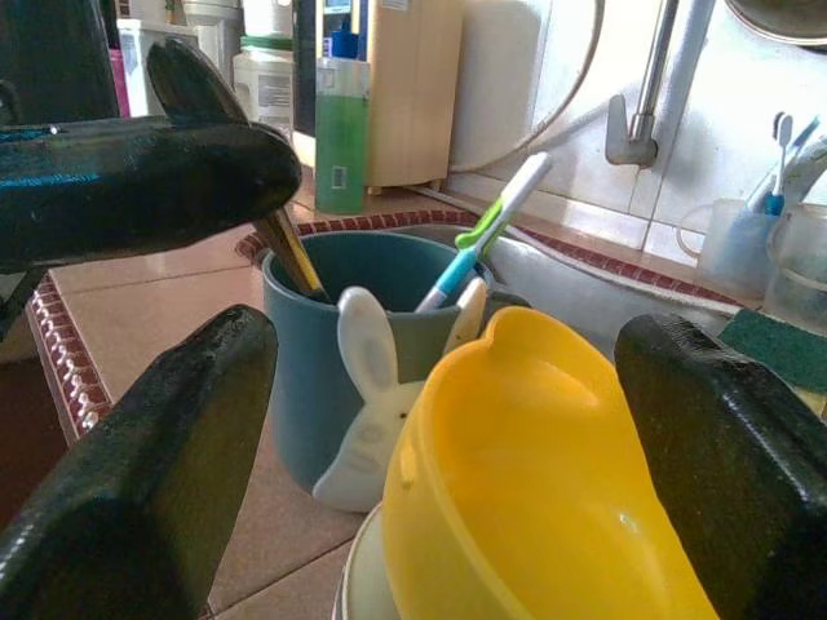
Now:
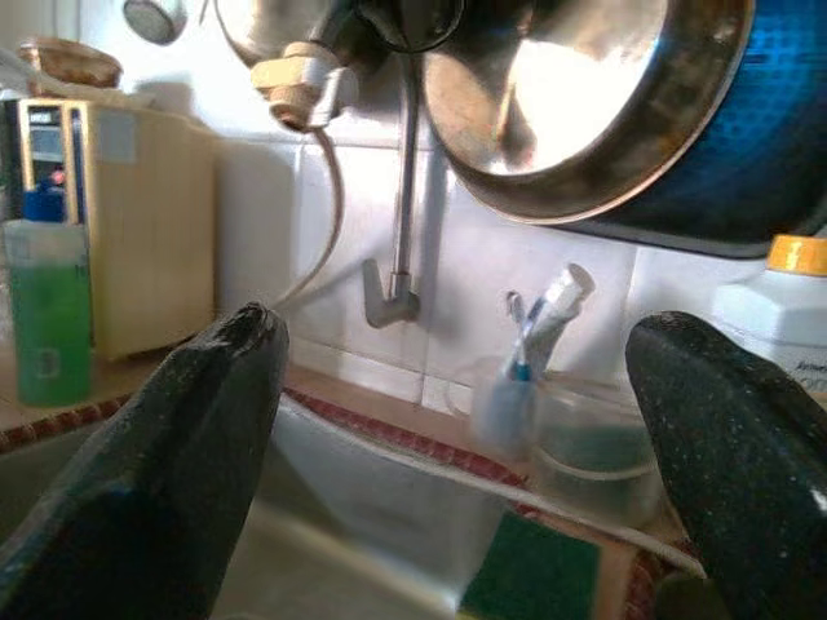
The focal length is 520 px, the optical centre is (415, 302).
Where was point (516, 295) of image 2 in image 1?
[785, 115]
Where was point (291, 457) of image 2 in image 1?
[515, 285]
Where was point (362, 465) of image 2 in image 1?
[584, 291]
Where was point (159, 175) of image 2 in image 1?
[422, 25]
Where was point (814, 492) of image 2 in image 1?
on the gripper
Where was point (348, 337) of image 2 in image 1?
[576, 186]
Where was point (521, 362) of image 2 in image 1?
[775, 192]
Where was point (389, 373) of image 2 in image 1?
[614, 220]
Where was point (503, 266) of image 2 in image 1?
[763, 104]
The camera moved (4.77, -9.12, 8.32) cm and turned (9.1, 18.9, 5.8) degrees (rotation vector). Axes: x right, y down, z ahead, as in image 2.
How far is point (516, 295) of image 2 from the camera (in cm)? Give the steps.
Same point in image 1: (785, 115)
Lens distortion: small
Corrected for the turn = (785, 115) rotated by (-9.1, -18.9, -5.8) degrees = (548, 202)
Shift in y = 202 - 295 = -93 px
Pixels from centre = 202 - 302 = -100 px
Depth = (focal length * move down - pixels from centre * move ahead) / shift = (520 * (-9.12) - (-100) * 8.32) / (-93) = (-4742.4 - (-832)) / (-93) = -3910.4 / (-93) = 42.0 cm
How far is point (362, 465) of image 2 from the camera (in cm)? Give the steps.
Same point in image 1: (584, 291)
Lens distortion: small
Corrected for the turn = (584, 291) rotated by (-9.1, -18.9, -5.8) degrees = (410, 365)
Shift in y = 365 - 465 = -100 px
Pixels from centre = 365 - 302 = 63 px
Depth = (focal length * move down - pixels from centre * move ahead) / shift = (520 * (-9.12) - 63 * 8.32) / (-100) = (-4742.4 - 524.16) / (-100) = -5266.56 / (-100) = 52.7 cm
